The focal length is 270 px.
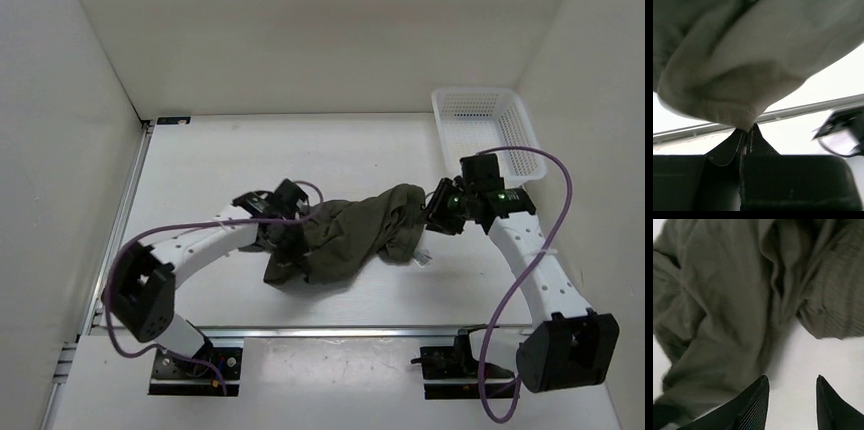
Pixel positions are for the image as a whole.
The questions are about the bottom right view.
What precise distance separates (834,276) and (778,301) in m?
0.062

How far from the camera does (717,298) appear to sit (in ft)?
1.047

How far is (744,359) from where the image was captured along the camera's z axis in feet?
1.151

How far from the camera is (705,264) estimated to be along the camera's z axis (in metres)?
0.304

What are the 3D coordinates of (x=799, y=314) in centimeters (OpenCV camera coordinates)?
(4.5, -1.0, 29.0)

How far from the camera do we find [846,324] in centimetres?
24.9

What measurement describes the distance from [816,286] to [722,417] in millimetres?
175

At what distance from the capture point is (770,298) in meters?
0.271

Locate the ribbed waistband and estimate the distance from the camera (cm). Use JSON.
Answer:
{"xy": [857, 271], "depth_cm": 21.2}

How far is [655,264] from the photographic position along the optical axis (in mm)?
377

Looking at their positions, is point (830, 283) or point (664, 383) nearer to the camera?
point (830, 283)

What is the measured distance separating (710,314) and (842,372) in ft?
0.558

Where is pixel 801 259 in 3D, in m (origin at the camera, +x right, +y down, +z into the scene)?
(0.038, -0.056, 0.236)

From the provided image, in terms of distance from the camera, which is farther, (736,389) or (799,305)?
(736,389)

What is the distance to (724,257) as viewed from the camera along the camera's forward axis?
0.933 ft

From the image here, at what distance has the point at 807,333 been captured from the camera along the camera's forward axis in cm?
31.4

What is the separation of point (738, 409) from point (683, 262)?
9.89 inches

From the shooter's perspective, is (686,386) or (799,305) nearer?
(799,305)

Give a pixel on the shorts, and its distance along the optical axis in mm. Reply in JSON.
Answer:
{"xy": [742, 284], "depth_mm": 280}
